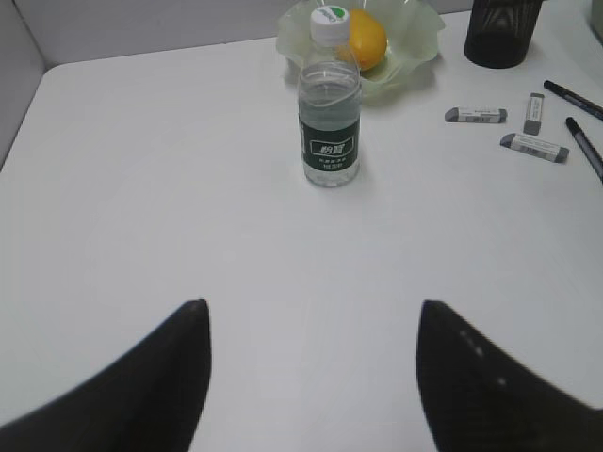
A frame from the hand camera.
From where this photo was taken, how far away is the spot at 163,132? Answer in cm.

56.0 cm

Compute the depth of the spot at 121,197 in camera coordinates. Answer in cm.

49.1 cm

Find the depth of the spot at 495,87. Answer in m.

0.574 m

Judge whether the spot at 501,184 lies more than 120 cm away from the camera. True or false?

false

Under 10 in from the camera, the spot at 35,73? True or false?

false

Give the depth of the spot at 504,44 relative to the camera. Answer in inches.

22.8 in

